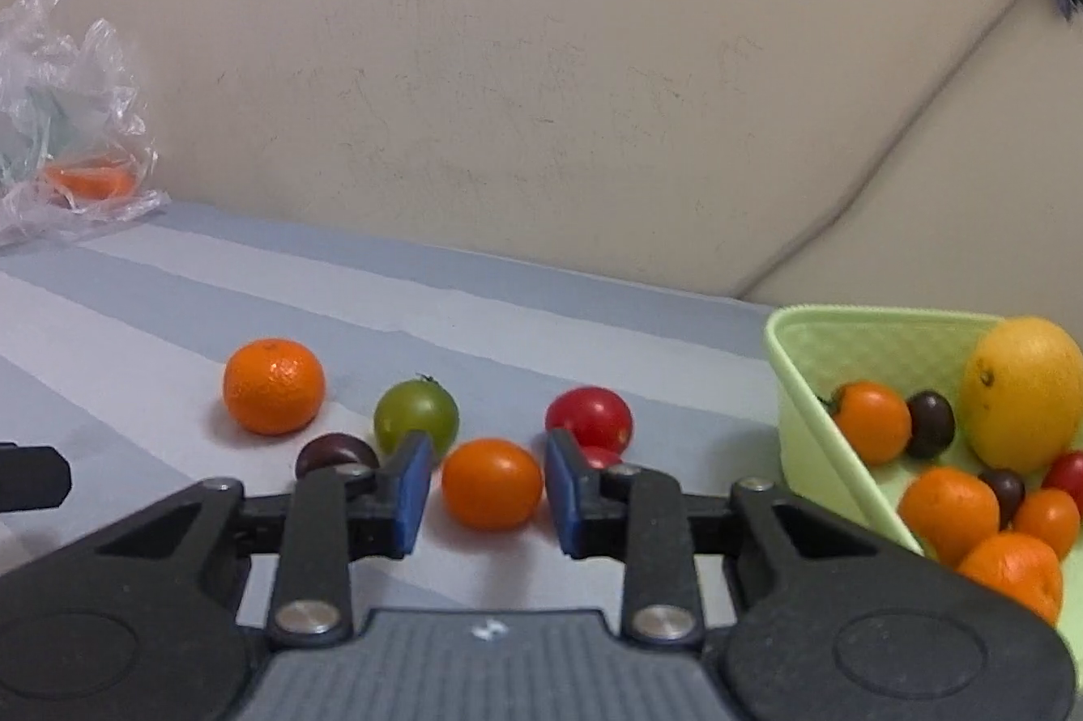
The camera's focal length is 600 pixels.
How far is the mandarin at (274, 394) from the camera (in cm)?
22.2
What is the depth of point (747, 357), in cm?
27.8
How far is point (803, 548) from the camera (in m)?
0.08
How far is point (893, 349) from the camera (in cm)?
20.6
